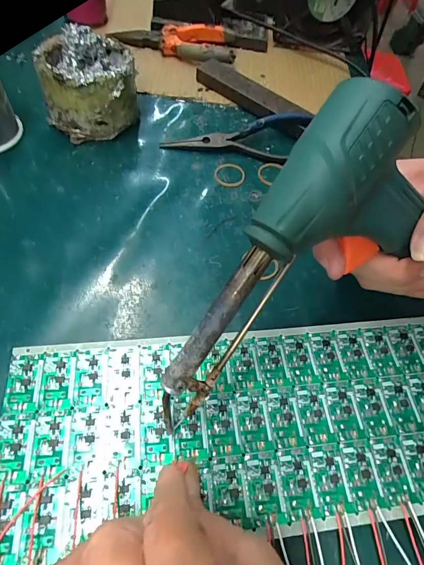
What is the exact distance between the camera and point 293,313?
261mm

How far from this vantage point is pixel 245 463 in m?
0.19

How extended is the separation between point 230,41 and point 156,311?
38.1 centimetres

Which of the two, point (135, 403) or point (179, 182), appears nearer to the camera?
point (135, 403)

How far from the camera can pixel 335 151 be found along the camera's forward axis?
0.15 metres

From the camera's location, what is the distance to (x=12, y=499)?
6.89 inches

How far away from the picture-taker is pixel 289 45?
1.519ft

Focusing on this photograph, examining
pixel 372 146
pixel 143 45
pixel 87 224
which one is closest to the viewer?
pixel 372 146

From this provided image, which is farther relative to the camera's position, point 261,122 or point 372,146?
point 261,122

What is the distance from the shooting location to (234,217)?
30.2 centimetres

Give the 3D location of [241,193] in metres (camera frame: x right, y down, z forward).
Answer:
(0.027, -0.083, 0.319)

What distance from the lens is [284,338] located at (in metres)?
0.23

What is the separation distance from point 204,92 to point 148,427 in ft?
1.18

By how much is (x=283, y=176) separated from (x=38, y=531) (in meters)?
0.21

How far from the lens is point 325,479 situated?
0.19 meters

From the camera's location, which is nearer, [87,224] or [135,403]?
[135,403]

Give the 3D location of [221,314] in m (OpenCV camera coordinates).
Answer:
(0.005, 0.016, 0.167)

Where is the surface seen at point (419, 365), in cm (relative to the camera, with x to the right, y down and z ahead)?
(14.1, 5.6, 23.2)

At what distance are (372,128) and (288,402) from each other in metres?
0.16

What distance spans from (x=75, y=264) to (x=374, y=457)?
24.0 centimetres

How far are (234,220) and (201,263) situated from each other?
55mm

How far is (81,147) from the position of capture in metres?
0.33

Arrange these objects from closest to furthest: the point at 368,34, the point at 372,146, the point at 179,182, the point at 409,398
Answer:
the point at 372,146, the point at 409,398, the point at 179,182, the point at 368,34
